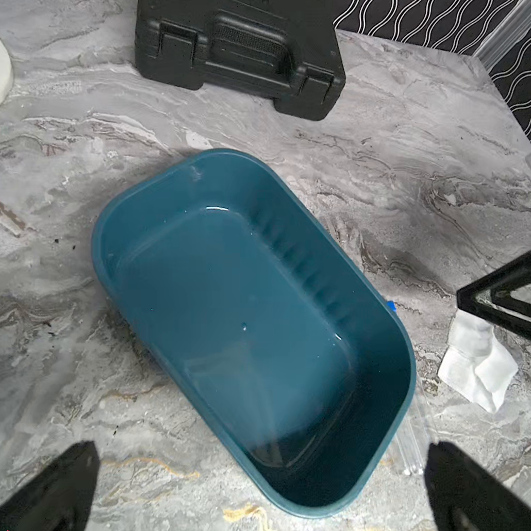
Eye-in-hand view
Where does the white tissue seen at (477, 369) sit, left or right, with respect to the gripper?

right

How far is it, along the gripper's heading, from the fingertips to the white tissue seen at (477, 369)? Use cm. Digits only.

22.9

